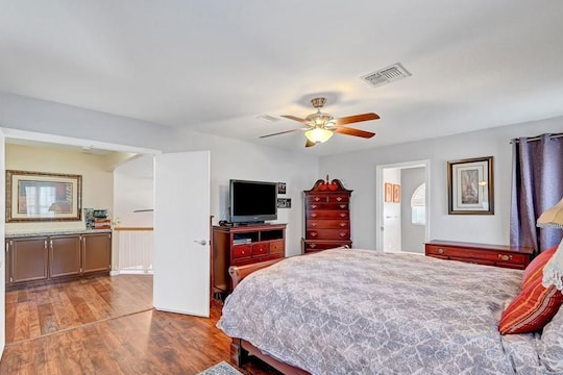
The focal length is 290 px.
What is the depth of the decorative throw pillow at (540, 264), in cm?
178.1
